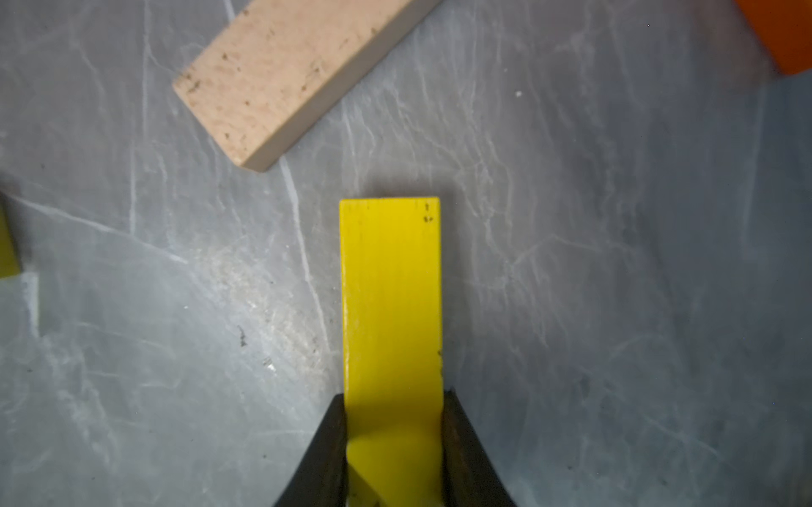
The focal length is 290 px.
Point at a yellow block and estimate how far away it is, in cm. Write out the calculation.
Location: (390, 229)
Edges: (343, 354), (441, 351)
Span in the image = sqrt((441 - 343)^2 + (354 - 351)^2) = 98 px
Real span ≈ 2.8 cm
Depth = focal length * real span / span in the image = 290 * 2.8 / 98 = 8.3 cm
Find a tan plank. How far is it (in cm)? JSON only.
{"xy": [294, 51], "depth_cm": 8.4}
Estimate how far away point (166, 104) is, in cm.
9.8
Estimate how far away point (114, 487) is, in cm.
11.1
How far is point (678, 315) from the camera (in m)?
0.102
